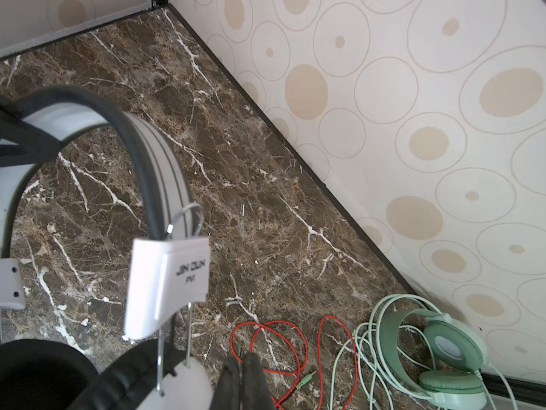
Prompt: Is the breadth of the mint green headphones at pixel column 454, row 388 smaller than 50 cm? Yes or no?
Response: yes

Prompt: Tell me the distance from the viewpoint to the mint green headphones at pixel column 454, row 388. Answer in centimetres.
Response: 45.4 cm

